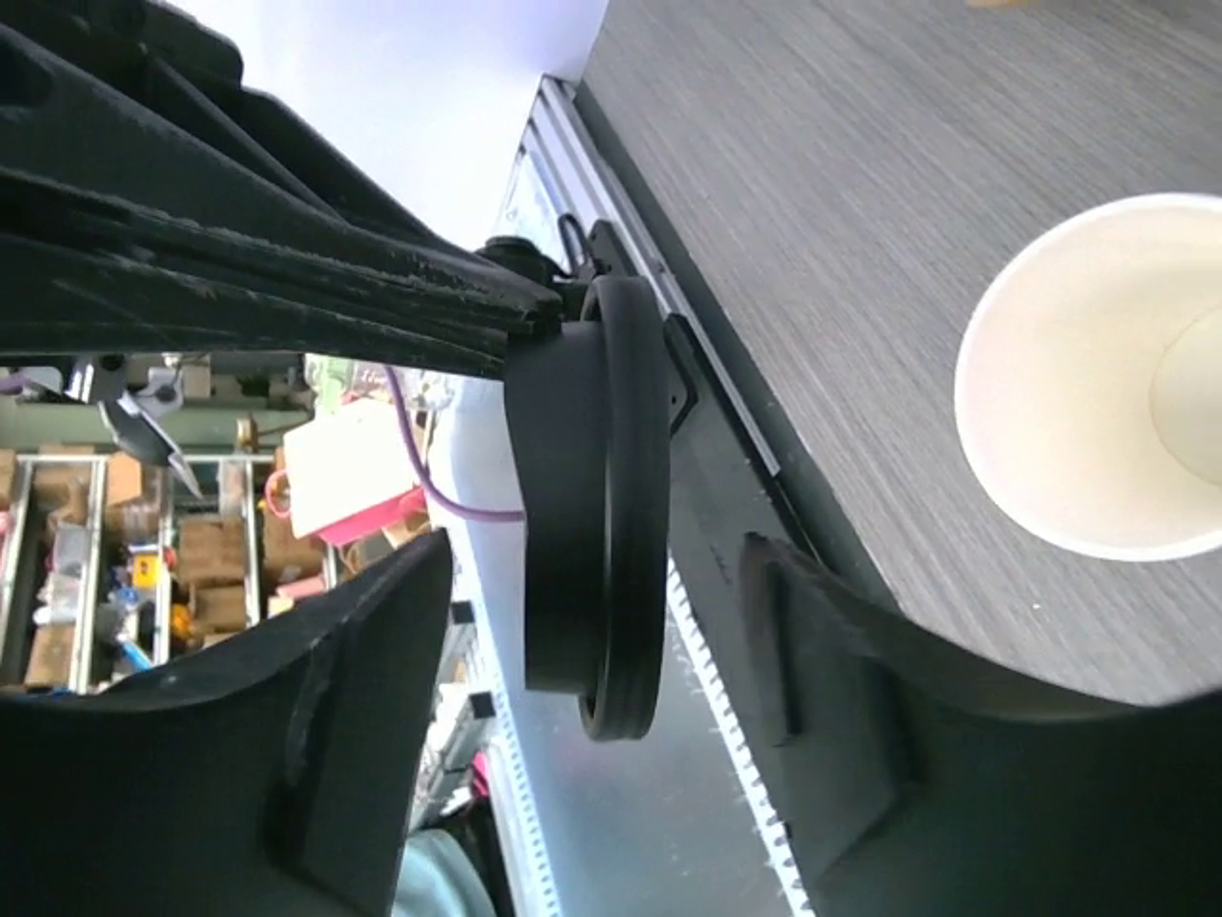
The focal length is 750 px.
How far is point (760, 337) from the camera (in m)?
0.437
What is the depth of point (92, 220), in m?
0.100
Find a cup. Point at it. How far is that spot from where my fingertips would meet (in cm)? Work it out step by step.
Where the fingertips would meet: pixel (599, 548), depth ≈ 14.9 cm
Cup: pixel (1089, 373), depth ≈ 23.2 cm
Forward = object depth - fingertip depth = 23.2 - 14.9 = 8.3 cm
Right of the fingertips ≈ 15.1 cm
Down from the fingertips ≈ -4.4 cm
Distance = √(forward² + right² + down²) = √(8.3² + 15.1² + (-4.4)²) = 17.8 cm
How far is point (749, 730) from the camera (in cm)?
44.0
